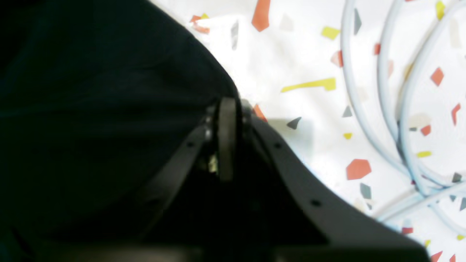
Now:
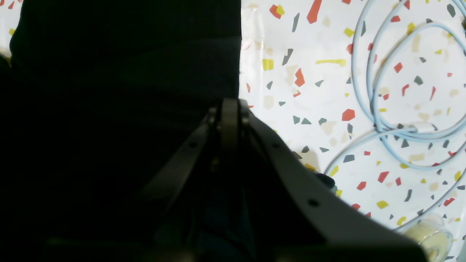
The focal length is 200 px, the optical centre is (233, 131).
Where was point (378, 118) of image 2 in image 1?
[417, 170]
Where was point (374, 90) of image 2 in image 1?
[399, 122]
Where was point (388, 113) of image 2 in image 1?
[435, 159]
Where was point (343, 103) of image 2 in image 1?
[344, 151]
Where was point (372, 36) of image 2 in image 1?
[376, 31]
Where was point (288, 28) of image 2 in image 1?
[225, 45]
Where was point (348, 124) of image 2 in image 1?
[362, 185]
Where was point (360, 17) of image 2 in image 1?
[346, 3]
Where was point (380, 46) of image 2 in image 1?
[395, 45]
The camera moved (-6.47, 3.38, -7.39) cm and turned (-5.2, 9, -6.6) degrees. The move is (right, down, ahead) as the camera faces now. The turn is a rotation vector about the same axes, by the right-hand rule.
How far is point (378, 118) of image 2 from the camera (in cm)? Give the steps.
In image 1: (417, 170)
Lens distortion: small
With the camera's turn undone = (417, 170) rotated by (5.2, -9, 6.6) degrees = (360, 165)
Parallax in y = 165 - 118 = 47 px
Pixels from centre = 165 - 131 = 34 px
Depth = (focal length * move down - pixels from centre * move ahead) / parallax = (200 * 3.38 - 34 * (-7.39)) / 47 = (676 - (-251.26)) / 47 = 927.26 / 47 = 19.7 cm
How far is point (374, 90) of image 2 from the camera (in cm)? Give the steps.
In image 1: (399, 122)
Lens distortion: small
With the camera's turn undone = (399, 122) rotated by (5.2, -9, 6.6) degrees = (353, 121)
Parallax in y = 121 - 90 = 31 px
Pixels from centre = 121 - 131 = -10 px
Depth = (focal length * move down - pixels from centre * move ahead) / parallax = (200 * 3.38 - (-10) * (-7.39)) / 31 = (676 - 73.9) / 31 = 602.1 / 31 = 19.4 cm
